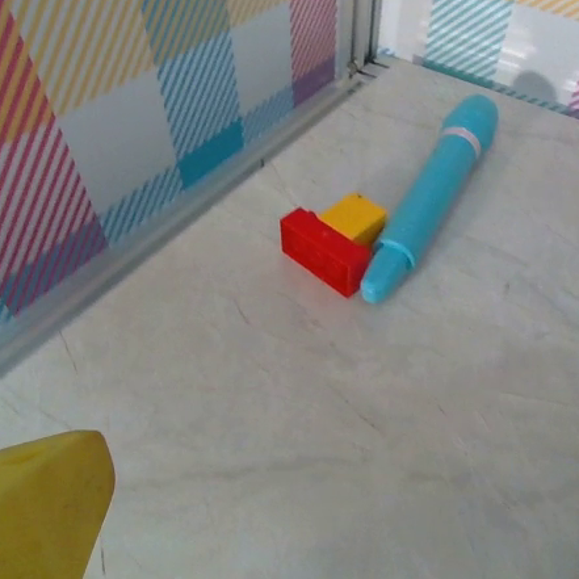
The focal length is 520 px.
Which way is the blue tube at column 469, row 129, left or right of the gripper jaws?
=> From what I can see, right.
